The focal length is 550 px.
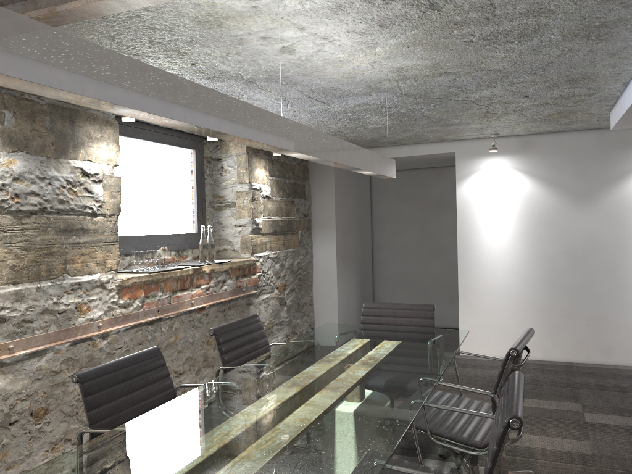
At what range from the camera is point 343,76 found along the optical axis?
2.93 meters

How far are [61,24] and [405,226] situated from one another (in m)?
5.60

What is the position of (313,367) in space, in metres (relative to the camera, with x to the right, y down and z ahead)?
(-0.01, 0.59, 2.49)

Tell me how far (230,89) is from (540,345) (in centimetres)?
384

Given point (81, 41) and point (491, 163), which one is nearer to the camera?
point (81, 41)

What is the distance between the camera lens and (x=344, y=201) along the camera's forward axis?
20.5 ft

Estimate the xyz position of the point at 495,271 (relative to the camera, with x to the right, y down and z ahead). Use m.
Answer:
(1.75, 0.33, 5.34)

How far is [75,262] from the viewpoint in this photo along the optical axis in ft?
9.79

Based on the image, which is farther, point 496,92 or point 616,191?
point 616,191

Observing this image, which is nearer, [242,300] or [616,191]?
[242,300]

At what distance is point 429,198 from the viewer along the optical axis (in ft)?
22.7

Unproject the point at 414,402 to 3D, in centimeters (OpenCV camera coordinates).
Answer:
(35, 60, 197)

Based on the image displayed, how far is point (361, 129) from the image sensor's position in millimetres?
4665

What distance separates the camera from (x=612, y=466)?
2968mm

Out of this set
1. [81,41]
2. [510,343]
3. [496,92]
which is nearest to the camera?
[81,41]

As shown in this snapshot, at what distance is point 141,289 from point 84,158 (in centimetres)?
88

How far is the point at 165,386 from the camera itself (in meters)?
2.38

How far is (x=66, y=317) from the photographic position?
2911 millimetres

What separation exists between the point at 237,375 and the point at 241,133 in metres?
1.19

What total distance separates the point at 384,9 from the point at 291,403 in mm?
1491

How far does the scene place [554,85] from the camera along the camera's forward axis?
129 inches

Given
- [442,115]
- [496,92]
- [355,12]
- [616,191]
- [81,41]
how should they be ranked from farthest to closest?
[616,191], [442,115], [496,92], [355,12], [81,41]

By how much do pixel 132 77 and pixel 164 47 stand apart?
1304 millimetres
